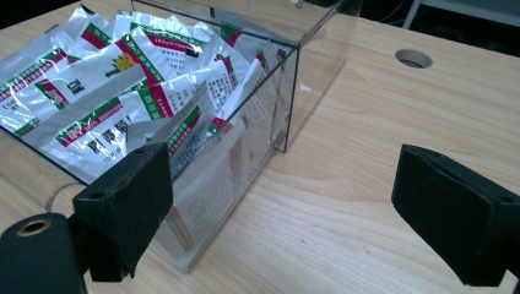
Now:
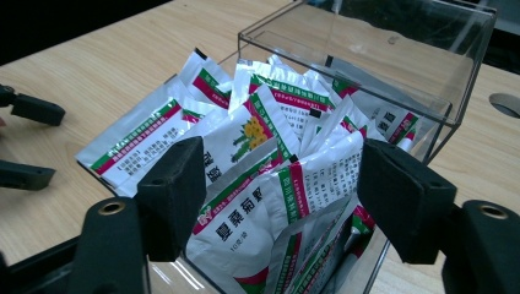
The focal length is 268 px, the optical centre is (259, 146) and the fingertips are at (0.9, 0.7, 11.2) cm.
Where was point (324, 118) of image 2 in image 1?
[200, 56]
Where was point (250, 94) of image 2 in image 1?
[123, 36]
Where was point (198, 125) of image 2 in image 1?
[74, 63]
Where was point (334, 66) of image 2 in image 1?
[218, 16]
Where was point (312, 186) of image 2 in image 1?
[179, 107]
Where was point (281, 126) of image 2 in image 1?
[160, 65]
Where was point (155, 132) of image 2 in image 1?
[41, 76]
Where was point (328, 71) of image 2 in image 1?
[213, 20]
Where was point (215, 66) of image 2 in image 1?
[104, 22]
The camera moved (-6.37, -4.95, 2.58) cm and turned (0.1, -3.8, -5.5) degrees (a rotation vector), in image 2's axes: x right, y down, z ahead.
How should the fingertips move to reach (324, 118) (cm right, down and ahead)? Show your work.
Match in image 1: (200, 56)
Lens distortion: small
Corrected for the turn = (200, 56) rotated by (-0.1, 3.8, 5.5) degrees = (227, 53)
Shift in x = 227 − 324 = -97 px
Pixels from centre = 227 − 259 = -32 px
Depth = (focal length × move right − pixels from centre × move ahead) ÷ shift = (268 × (-6.37) − (-32) × 2.58) ÷ (-97) = (-1707.16 − (-82.56)) ÷ (-97) = -1624.6 ÷ (-97) = 16.7 cm
Right of the camera = (x − centre x) × depth ÷ focal length = (324 − 259) × 16.7 ÷ 268 = 4.1 cm
Down from the camera = (y − centre y) × depth ÷ focal length = (118 − 146) × 16.7 ÷ 268 = -1.7 cm
From the fingertips = (right, down, depth) − fingertips = (4.1, -1.7, 16.7) − (0.9, 0.7, 11.2) = (3.2, -2.4, 5.5) cm
Between the fingers? no
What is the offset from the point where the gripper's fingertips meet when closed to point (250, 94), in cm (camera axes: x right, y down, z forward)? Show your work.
Match in image 1: (123, 36)
Lens distortion: small
Corrected for the turn = (123, 36) rotated by (-0.1, 3.8, 5.5) degrees = (155, 28)
Shift in x = 155 − 250 = -95 px
Pixels from centre = 155 − 259 = -104 px
Depth = (focal length × move right − pixels from centre × move ahead) ÷ shift = (268 × (-6.37) − (-104) × 2.58) ÷ (-95) = (-1707.16 − (-268.32)) ÷ (-95) = -1438.84 ÷ (-95) = 15.1 cm
Right of the camera = (x − centre x) × depth ÷ focal length = (250 − 259) × 15.1 ÷ 268 = -0.5 cm
Down from the camera = (y − centre y) × depth ÷ focal length = (94 − 146) × 15.1 ÷ 268 = -2.9 cm
From the fingertips = (right, down, depth) − fingertips = (-0.5, -2.9, 15.1) − (0.9, 0.7, 11.2) = (-1.4, -3.6, 3.9) cm
Between the fingers? no
